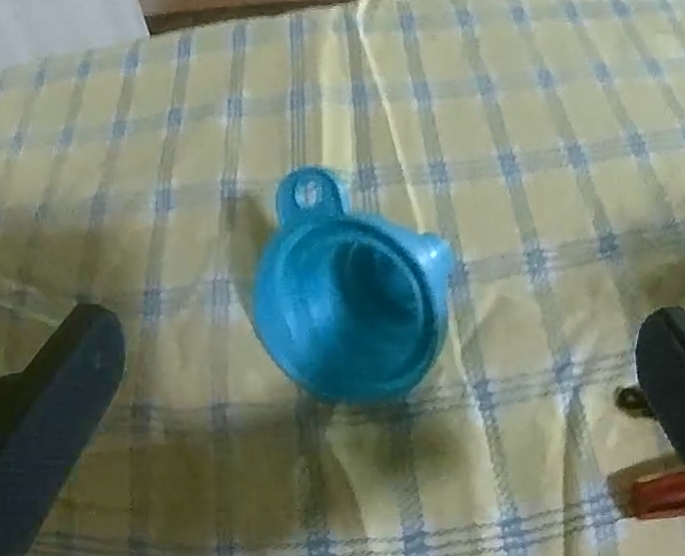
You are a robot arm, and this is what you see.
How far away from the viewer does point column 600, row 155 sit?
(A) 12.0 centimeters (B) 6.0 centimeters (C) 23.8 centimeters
C

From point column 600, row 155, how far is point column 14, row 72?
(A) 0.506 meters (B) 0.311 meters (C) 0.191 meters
B

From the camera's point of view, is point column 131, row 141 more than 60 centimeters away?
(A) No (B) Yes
A

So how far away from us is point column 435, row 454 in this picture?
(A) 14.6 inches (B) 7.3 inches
B

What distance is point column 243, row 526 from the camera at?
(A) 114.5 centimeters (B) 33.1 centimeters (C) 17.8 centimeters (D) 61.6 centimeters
C

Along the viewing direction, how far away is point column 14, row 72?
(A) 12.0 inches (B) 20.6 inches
A

